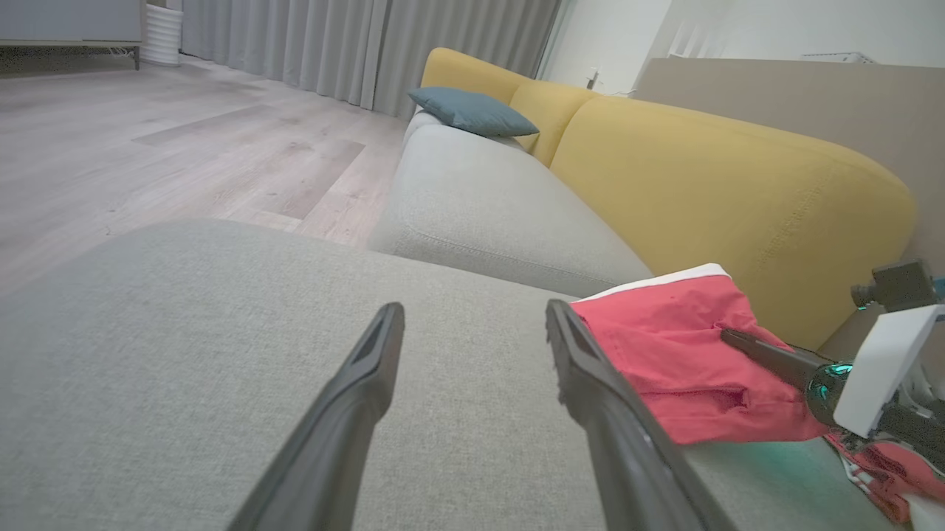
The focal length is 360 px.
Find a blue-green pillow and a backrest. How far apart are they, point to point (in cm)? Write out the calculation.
Blue-green pillow: at (470, 111), depth ~ 155.1 cm
Backrest: at (746, 196), depth ~ 63.1 cm
Difference in the image plane ~ 76.6 cm
Depth difference = 155.1 - 63.1 = 92.0 cm
Straight-line distance = sqrt(difference in the image plane**2 + depth difference**2) = sqrt(76.6**2 + 92.0**2) = 119.7 cm
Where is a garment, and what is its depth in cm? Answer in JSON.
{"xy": [717, 399], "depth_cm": 26.5}
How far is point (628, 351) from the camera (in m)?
0.30
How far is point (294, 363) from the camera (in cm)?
23.2
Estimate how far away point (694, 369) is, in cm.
27.6
